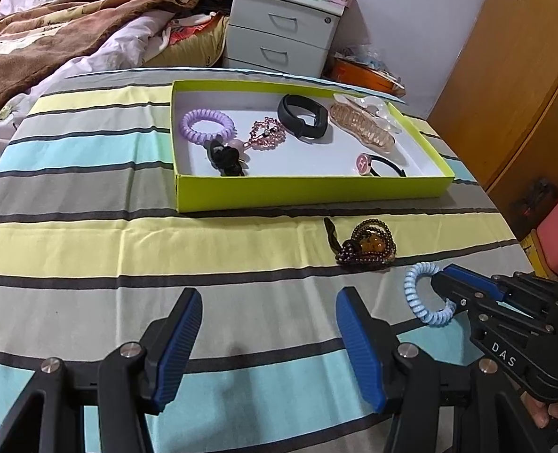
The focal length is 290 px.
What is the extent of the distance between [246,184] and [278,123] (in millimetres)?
121

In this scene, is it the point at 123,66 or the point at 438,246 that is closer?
the point at 438,246

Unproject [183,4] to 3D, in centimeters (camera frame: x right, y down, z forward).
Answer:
(-33.2, -78.9, 76.5)

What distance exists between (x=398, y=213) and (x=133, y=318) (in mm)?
229

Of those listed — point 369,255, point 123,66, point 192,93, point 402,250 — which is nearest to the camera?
point 369,255

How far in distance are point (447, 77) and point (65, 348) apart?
5.495 ft

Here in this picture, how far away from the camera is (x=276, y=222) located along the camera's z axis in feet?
0.685

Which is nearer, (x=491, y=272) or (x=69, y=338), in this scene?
(x=69, y=338)

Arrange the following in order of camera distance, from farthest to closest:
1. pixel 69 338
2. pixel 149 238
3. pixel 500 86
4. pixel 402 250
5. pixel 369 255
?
pixel 500 86, pixel 402 250, pixel 369 255, pixel 149 238, pixel 69 338

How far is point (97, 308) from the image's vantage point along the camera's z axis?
136 mm

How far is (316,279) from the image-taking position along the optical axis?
7.36 inches

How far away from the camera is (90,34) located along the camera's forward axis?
0.519 metres

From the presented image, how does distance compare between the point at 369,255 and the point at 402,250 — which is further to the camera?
the point at 402,250

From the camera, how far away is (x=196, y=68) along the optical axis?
0.345 meters

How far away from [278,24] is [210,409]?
107.1 cm

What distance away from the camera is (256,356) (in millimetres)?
146

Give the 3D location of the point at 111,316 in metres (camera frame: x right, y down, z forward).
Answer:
(-0.093, 0.051, 0.136)

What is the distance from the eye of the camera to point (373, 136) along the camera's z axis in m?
0.294

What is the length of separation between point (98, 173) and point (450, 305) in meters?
0.297

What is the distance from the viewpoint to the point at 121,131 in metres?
0.230

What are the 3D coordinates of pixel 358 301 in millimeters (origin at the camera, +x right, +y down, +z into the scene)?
(31, 29, 107)

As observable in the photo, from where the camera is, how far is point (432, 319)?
184mm

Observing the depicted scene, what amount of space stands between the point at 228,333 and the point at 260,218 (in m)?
0.087
